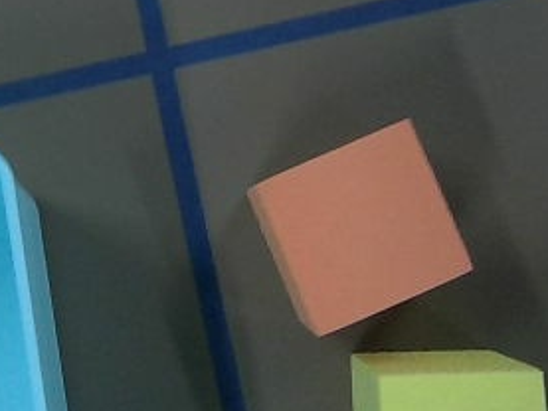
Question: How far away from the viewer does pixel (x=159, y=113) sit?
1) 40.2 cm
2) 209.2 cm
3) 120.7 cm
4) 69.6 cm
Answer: 1) 40.2 cm

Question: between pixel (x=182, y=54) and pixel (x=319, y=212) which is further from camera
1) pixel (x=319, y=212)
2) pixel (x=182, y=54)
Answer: 2) pixel (x=182, y=54)

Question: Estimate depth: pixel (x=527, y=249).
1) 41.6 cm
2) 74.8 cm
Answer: 1) 41.6 cm

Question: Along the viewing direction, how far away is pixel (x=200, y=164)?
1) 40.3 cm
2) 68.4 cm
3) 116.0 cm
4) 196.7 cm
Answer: 1) 40.3 cm

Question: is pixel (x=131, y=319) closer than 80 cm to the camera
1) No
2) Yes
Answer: 2) Yes

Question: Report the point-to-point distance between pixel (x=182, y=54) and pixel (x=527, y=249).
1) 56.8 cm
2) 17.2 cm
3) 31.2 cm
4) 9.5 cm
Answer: 2) 17.2 cm

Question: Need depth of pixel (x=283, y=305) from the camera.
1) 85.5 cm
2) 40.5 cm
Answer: 2) 40.5 cm

